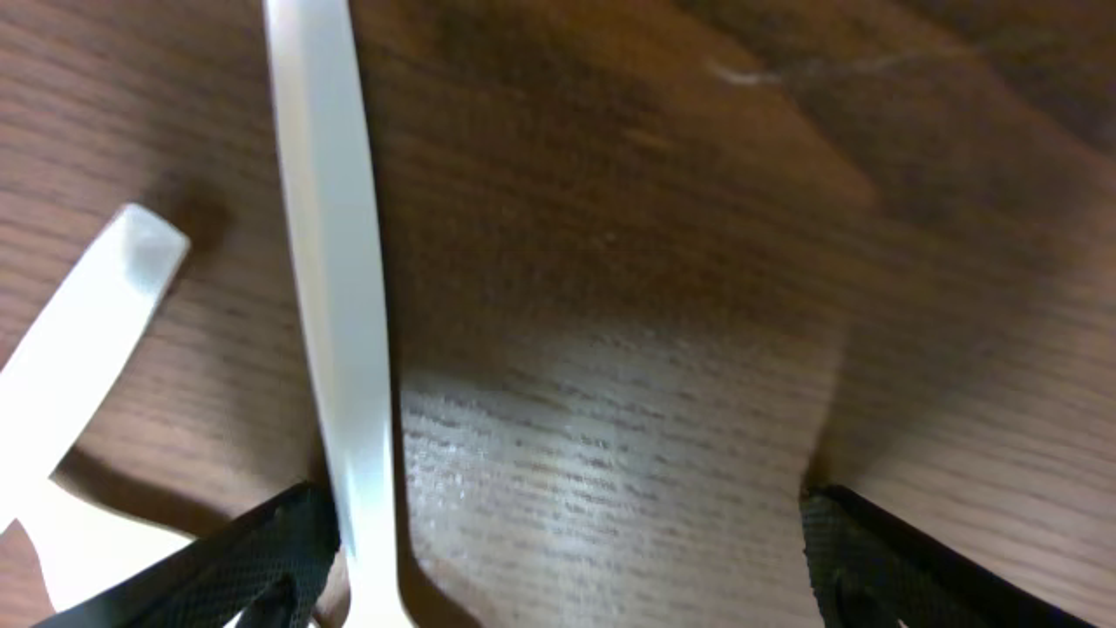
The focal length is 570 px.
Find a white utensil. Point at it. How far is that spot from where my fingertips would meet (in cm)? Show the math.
Where the fingertips would meet: at (557, 515), depth ≈ 9.5 cm
White utensil: at (316, 77), depth ≈ 6.5 cm
Ahead = object depth - fingertip depth = 6.5 - 9.5 = -3.0 cm
Right of the fingertips ≈ -2.8 cm
Down from the fingertips ≈ -6.1 cm
Distance = √(ahead² + right² + down²) = √((-3.0)² + (-2.8)² + (-6.1)²) = 7.4 cm
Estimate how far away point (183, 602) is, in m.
0.061
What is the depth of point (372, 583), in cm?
9.9
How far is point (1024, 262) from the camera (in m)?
0.077
